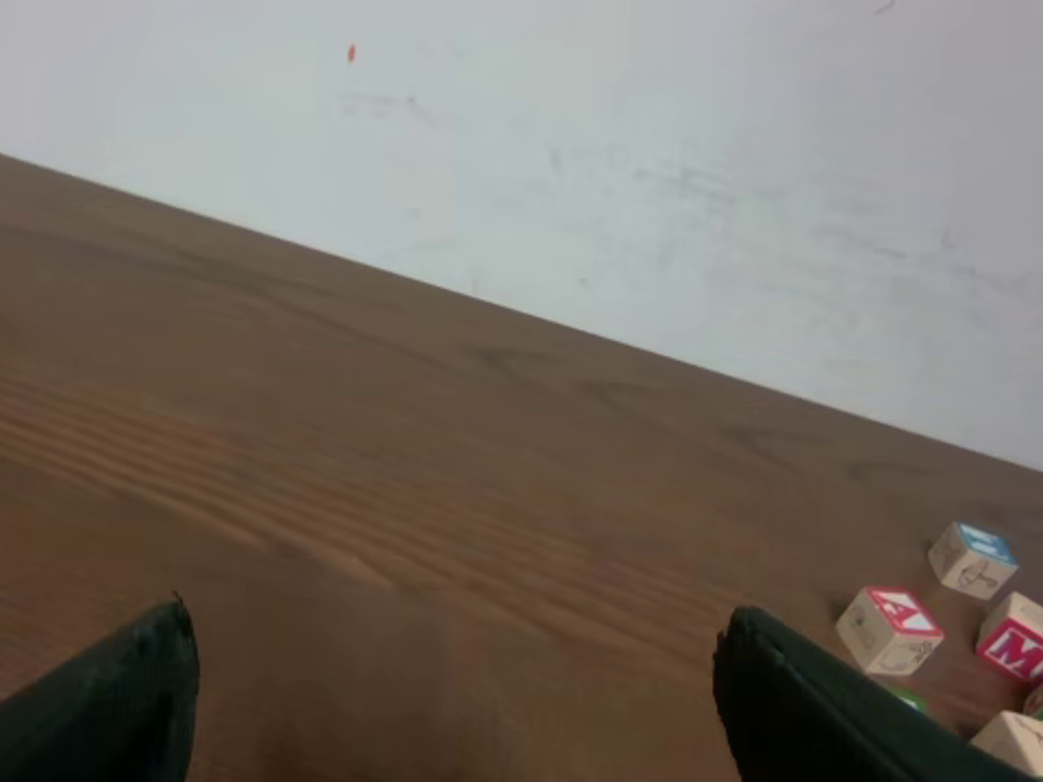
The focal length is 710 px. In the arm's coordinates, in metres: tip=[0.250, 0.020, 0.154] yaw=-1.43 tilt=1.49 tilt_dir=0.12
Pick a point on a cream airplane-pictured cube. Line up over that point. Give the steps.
Cream airplane-pictured cube: pixel (891, 633)
Where the gripper would land: below the picture
Gap right in the picture ≈ 0.249 m
Gap up in the picture ≈ 0.165 m
Picture right, in the arm's axes = (cos(yaw), sin(yaw)) = (cos(-1.43), sin(-1.43)) = (0.140, -0.990)
Picture up, in the arm's axes = (-sin(yaw), cos(yaw)) = (0.990, 0.140)
Move = gap right × picture right + gap up × picture up = 0.249 × (0.140, -0.990) + 0.165 × (0.990, 0.140) = (0.198, -0.223) m
Target = tip + move = (0.250, 0.020) + (0.198, -0.223) = (0.448, -0.203) m
Length of the move = √(0.198² + (-0.223)²) = 0.298 m
Already lined up (within 0.02 m)? 0.298 ≥ 0.02, so no
